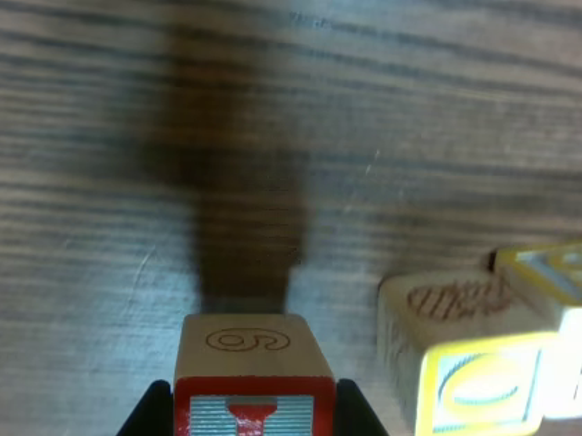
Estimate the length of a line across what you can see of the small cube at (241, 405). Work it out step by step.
Actual size ≈ 2.8 cm
Edges: (175, 405), (333, 405)
Size in the image = 333 − 175 = 158 px
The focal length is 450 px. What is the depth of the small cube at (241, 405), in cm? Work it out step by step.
Distance = focal length × actual size ÷ size in the image = 450 × 2.8 ÷ 158 = 8.0 cm
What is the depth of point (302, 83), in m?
0.100
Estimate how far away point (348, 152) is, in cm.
10.7
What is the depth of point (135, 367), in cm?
13.1
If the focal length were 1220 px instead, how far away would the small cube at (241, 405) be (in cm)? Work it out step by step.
Distance = focal length × actual size ÷ size in the image = 1220 × 2.8 ÷ 158 = 21.6 cm
